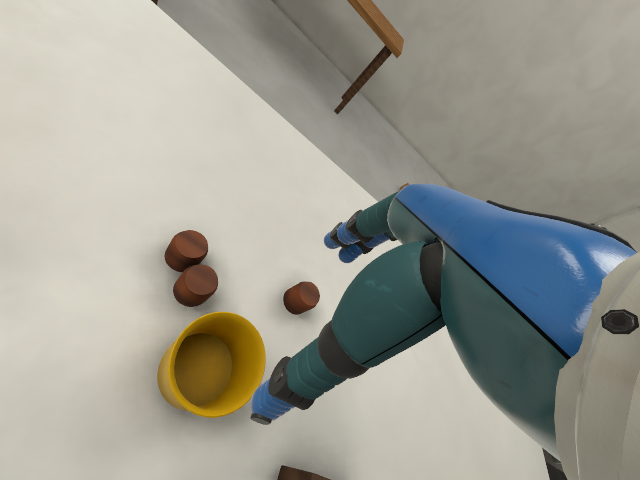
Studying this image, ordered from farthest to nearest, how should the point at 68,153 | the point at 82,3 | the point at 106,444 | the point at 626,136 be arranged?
the point at 626,136, the point at 82,3, the point at 68,153, the point at 106,444

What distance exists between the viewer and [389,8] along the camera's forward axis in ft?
9.220

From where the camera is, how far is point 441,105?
3.322 m

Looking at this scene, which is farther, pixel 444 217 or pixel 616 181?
pixel 616 181

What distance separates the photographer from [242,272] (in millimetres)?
371

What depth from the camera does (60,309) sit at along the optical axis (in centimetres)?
24.5

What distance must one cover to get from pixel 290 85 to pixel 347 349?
279.0 centimetres

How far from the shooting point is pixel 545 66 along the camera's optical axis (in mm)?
2831

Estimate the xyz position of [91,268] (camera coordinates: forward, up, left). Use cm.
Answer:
(27.2, -2.8, 22.6)

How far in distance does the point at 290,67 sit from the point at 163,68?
257.4 centimetres

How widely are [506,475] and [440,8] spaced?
360.8 centimetres

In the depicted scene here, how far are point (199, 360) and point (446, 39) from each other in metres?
3.706

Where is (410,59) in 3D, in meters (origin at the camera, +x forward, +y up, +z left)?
(3.072, 2.021, -1.013)

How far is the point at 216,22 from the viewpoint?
2186 mm

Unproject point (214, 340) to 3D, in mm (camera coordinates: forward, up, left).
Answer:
(310, -113, 119)

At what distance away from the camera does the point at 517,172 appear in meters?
3.665

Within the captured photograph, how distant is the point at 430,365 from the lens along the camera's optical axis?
531mm

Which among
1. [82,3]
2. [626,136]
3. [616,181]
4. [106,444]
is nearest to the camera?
[106,444]

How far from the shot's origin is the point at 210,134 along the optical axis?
441 millimetres

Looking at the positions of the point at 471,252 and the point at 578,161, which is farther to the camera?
the point at 578,161

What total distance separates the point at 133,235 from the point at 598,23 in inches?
160.27

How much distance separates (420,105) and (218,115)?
3.541 metres
